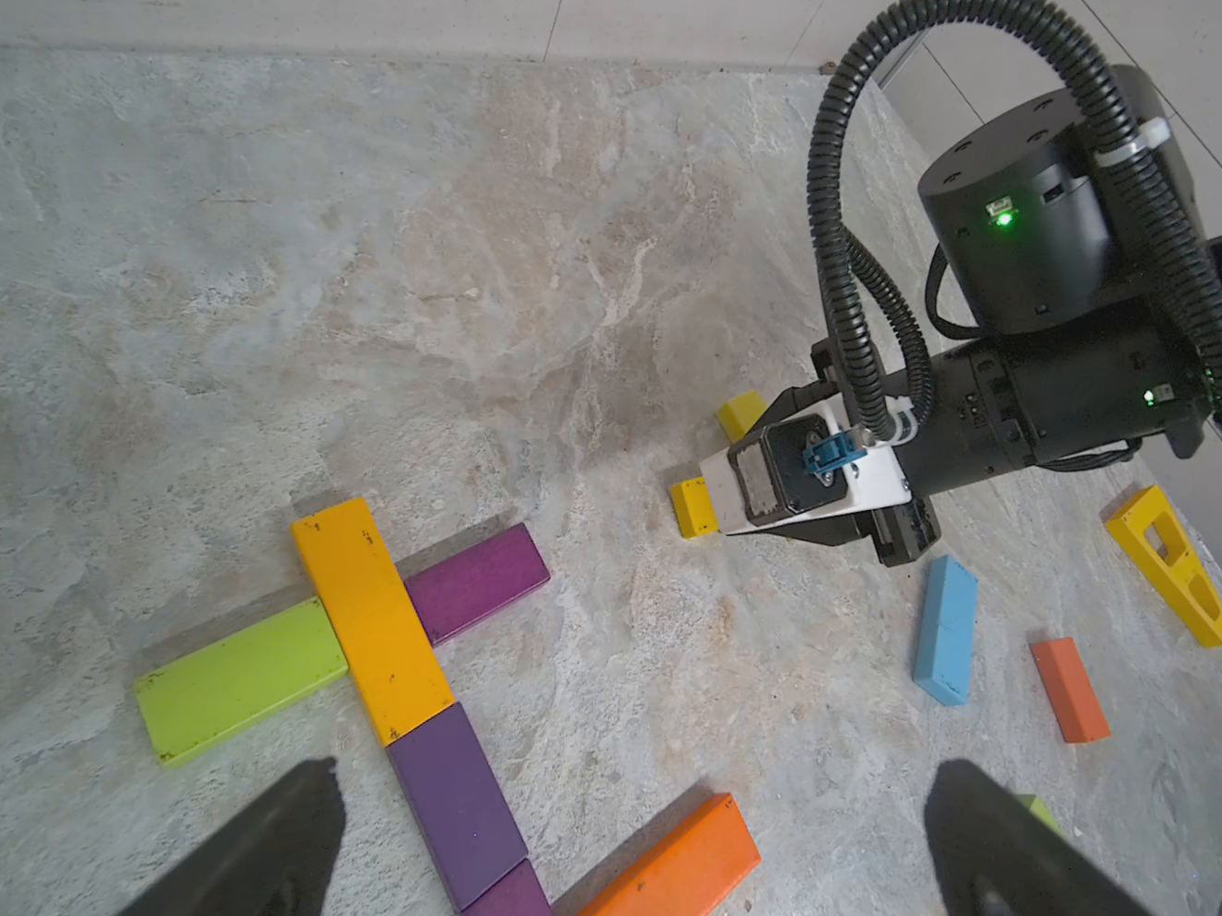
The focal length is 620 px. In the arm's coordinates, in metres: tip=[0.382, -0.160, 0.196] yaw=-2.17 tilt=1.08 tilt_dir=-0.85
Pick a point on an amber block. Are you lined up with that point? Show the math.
Amber block: pixel (373, 616)
Where the gripper would land if it went straight down: (447, 816)
Gap right in the picture ≈ -0.039 m
Gap up in the picture ≈ 0.062 m
Picture right, in the arm's axes = (cos(yaw), sin(yaw)) = (cos(-2.17), sin(-2.17)) = (-0.564, -0.826)
Picture up, in the arm's axes = (-sin(yaw), cos(yaw)) = (0.826, -0.564)
Move = gap right × picture right + gap up × picture up = -0.039 × (-0.564, -0.826) + 0.062 × (0.826, -0.564) = (0.073, -0.003) m
Goal = tip + move = (0.382, -0.160) + (0.073, -0.003) = (0.455, -0.163) m
Distance to move = √(0.073² + (-0.003)²) = 0.073 m
Lined up (within 0.02 m)? 0.073 ≥ 0.02, so no
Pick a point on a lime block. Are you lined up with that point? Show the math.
Lime block: pixel (240, 678)
Where the gripper would land if it went straight down: (447, 816)
Gap right in the picture ≈ -0.077 m
Gap up in the picture ≈ 0.038 m
Picture right, in the arm's axes = (cos(yaw), sin(yaw)) = (cos(-2.17), sin(-2.17)) = (-0.564, -0.826)
Picture up, in the arm's axes = (-sin(yaw), cos(yaw)) = (0.826, -0.564)
Move = gap right × picture right + gap up × picture up = -0.077 × (-0.564, -0.826) + 0.038 × (0.826, -0.564) = (0.075, 0.042) m
Goal = tip + move = (0.382, -0.160) + (0.075, 0.042) = (0.457, -0.118) m
Distance to move = √(0.075² + 0.042²) = 0.086 m
Lined up (within 0.02 m)? 0.086 ≥ 0.02, so no
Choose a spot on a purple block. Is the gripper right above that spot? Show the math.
Purple block: pixel (477, 579)
Where the gripper would land if it went straight down: (447, 816)
Gap right in the picture ≈ -0.001 m
Gap up in the picture ≈ 0.082 m
Picture right, in the arm's axes = (cos(yaw), sin(yaw)) = (cos(-2.17), sin(-2.17)) = (-0.564, -0.826)
Picture up, in the arm's axes = (-sin(yaw), cos(yaw)) = (0.826, -0.564)
Move = gap right × picture right + gap up × picture up = -0.001 × (-0.564, -0.826) + 0.082 × (0.826, -0.564) = (0.068, -0.045) m
Goal = tip + move = (0.382, -0.160) + (0.068, -0.045) = (0.450, -0.205) m
Distance to move = √(0.068² + (-0.045)²) = 0.082 m
Lined up (within 0.02 m)? 0.082 ≥ 0.02, so no
